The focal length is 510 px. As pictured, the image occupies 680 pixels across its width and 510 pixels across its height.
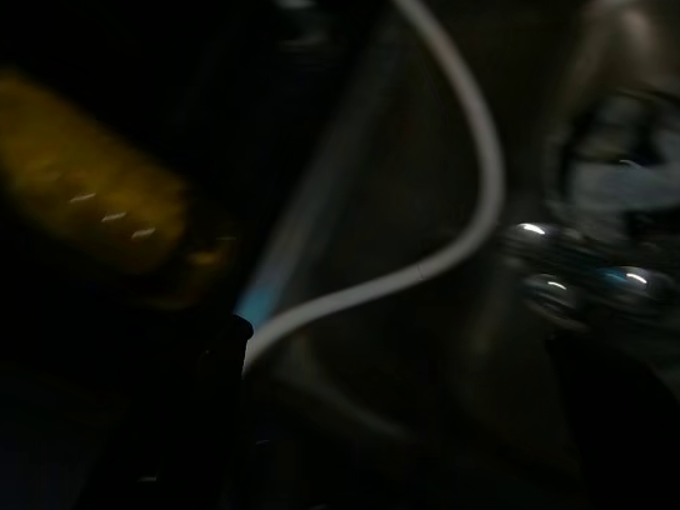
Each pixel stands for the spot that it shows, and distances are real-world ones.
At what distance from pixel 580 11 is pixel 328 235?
10.72 inches

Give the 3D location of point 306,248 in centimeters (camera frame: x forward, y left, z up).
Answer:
(34.0, 2.1, 0.5)

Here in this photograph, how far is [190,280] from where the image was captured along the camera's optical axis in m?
0.34

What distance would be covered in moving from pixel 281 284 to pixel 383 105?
0.480 ft

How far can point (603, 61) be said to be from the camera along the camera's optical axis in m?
0.40

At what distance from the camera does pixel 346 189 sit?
0.35 m

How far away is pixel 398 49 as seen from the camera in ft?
1.22

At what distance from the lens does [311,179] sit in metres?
0.35

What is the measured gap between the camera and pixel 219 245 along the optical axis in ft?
1.15

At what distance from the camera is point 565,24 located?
405 mm

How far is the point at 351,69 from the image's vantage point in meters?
0.37

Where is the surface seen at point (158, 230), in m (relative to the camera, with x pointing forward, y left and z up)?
(0.340, 0.119, 0.016)

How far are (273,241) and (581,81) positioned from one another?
0.879 ft

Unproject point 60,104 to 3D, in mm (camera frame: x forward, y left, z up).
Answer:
(312, 169, 91)

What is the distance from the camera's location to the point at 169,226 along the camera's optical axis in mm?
343
